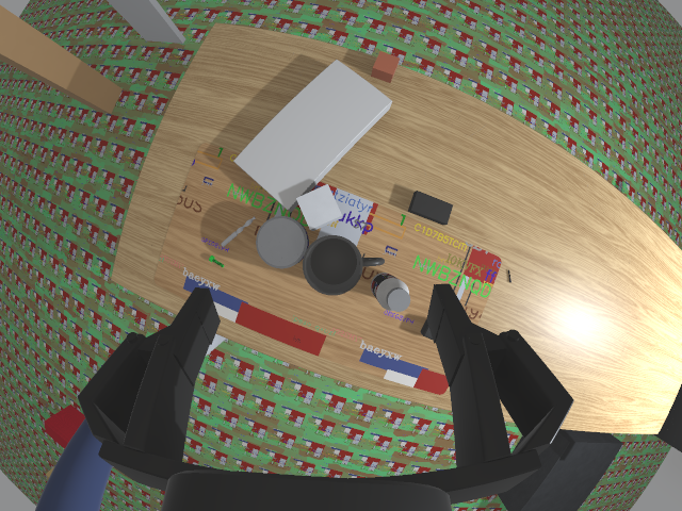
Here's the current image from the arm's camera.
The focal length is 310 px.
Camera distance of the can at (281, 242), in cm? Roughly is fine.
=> 48
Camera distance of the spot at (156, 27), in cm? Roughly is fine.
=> 118
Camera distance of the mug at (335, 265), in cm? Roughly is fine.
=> 52
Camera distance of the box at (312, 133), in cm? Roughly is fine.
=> 47
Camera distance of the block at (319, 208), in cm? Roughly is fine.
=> 46
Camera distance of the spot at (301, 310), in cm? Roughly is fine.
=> 52
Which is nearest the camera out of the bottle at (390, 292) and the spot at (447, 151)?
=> bottle at (390, 292)
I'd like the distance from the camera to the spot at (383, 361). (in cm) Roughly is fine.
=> 53
